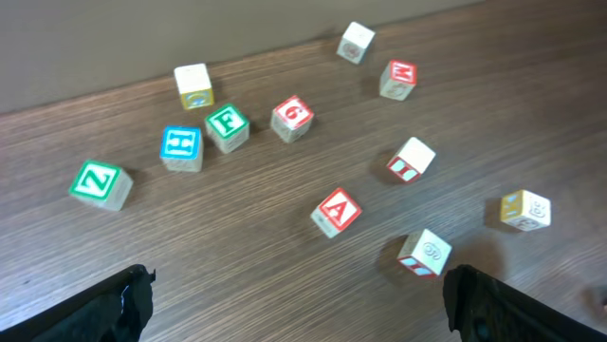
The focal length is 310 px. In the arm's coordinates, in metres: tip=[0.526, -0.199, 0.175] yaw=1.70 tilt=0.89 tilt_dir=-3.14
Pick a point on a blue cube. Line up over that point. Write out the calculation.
Blue cube: pixel (180, 147)
Spot straight below the gripper: (268, 298)
Gap right in the image ≈ -0.085 m
Gap up in the image ≈ 0.120 m
Image right, in the arm's axes = (cos(yaw), sin(yaw)) = (cos(1.70), sin(1.70)) = (-0.129, 0.992)
Image up, in the arm's axes = (-sin(yaw), cos(yaw)) = (-0.992, -0.129)
Move = gap right * image right + gap up * image up = -0.085 * (-0.129, 0.992) + 0.120 * (-0.992, -0.129) = (-0.108, -0.100) m
Target = tip + move = (0.526, -0.199) + (-0.108, -0.100) = (0.418, -0.299) m
Length of the move = sqrt((-0.108)^2 + (-0.100)^2) = 0.147 m
Lined up to begin with (within 0.02 m)? 0.147 >= 0.02, so no
